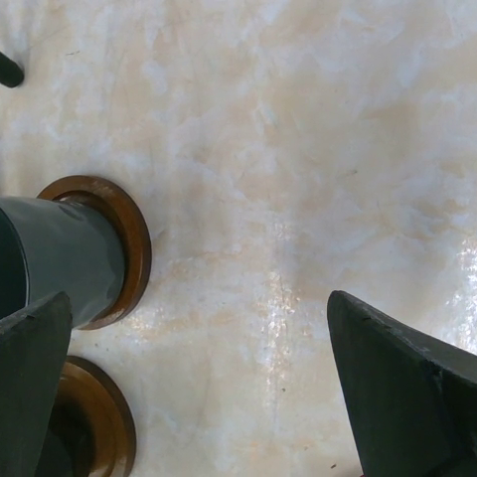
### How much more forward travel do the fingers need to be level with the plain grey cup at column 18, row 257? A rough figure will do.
5 centimetres.

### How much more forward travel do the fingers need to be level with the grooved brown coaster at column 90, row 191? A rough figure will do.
14 centimetres.

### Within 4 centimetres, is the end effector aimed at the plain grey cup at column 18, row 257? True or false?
False.

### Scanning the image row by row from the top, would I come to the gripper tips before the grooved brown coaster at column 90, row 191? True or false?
False.

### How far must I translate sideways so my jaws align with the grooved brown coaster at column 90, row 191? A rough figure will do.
Left: 8 centimetres.

